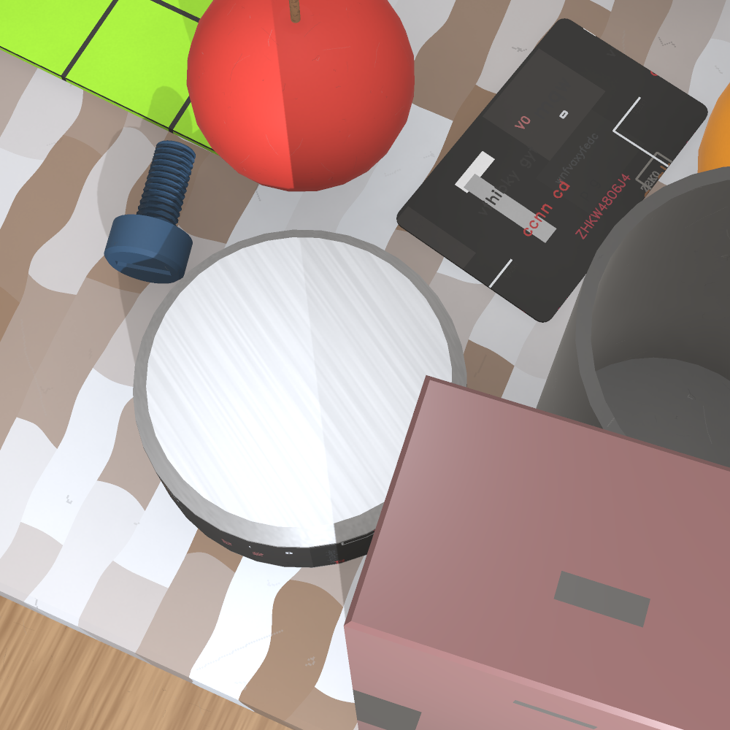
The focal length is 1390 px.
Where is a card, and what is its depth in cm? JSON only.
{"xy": [552, 168], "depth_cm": 40.6}
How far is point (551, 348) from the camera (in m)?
0.39
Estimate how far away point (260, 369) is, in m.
0.35
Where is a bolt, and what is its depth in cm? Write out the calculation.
Location: (153, 225)
Edge pixels: (139, 279), (179, 142)
Size in the image = √((179 − 139)² + (279 − 142)²) = 143 px
Physical size ≈ 4.0 cm
Depth = focal length × physical size / size in the image = 1390 × 4.0 / 143 = 38.9 cm
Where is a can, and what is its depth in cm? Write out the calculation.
Location: (289, 390)
Edge pixels: (202, 531), (372, 244)
Size in the image = √((372 − 202)² + (531 − 244)²) = 334 px
Physical size ≈ 8.6 cm
Depth = focal length × physical size / size in the image = 1390 × 8.6 / 334 = 35.8 cm
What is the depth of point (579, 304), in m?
0.27
